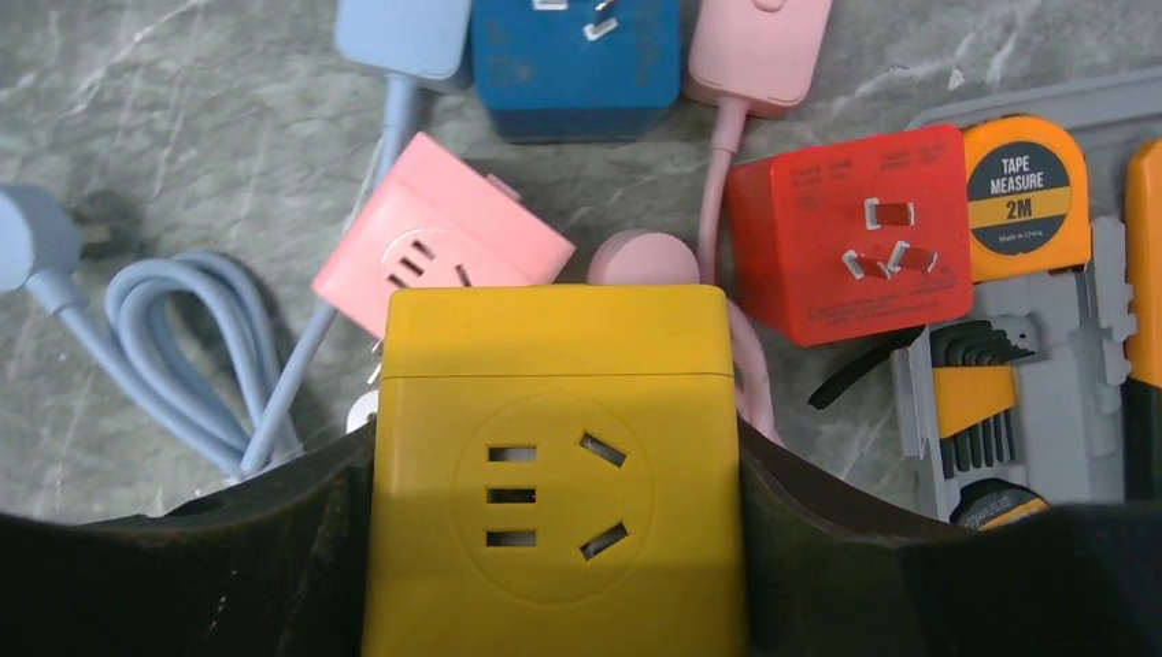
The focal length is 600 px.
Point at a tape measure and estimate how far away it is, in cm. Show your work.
Position in the image: (1022, 153)
Edges: (1023, 115), (1032, 271)
Span in the image = √((1032 - 1023)² + (271 - 115)²) = 156 px
True span ≈ 5.6 cm
Depth = focal length · true span / span in the image = 600 · 5.6 / 156 = 21.5 cm
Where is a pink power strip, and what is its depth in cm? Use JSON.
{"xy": [446, 232], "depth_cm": 17.6}
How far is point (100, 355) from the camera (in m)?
0.203
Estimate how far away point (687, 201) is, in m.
0.236
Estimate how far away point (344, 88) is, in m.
0.228
